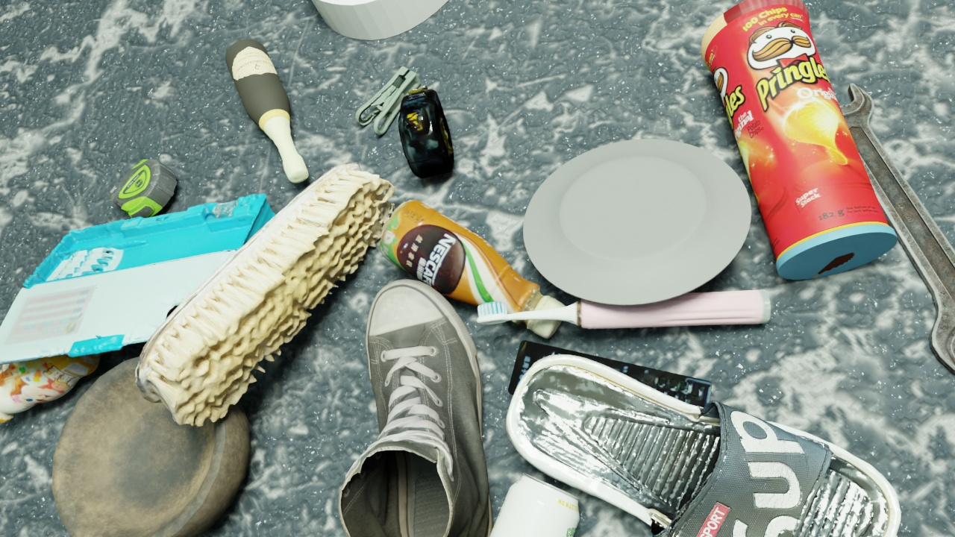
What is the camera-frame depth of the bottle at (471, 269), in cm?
57.9
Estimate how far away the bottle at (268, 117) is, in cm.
70.8
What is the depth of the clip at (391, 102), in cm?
69.1
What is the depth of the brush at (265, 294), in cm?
56.7
